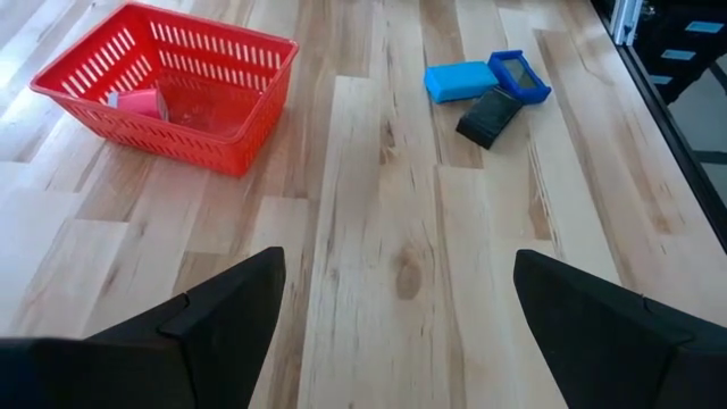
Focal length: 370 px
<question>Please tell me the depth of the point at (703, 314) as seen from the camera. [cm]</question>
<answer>25.4cm from the camera.</answer>
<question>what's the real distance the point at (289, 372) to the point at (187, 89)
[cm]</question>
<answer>Estimated: 25.9cm.</answer>
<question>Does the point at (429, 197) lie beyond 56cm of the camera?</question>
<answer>no</answer>
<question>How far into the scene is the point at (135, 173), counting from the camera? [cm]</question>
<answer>Looks like 27.9cm.</answer>
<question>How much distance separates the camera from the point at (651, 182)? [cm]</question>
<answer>The depth is 31.6cm.</answer>
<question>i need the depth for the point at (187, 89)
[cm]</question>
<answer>It's about 32.8cm away.</answer>
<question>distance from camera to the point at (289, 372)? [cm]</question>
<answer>21.4cm.</answer>
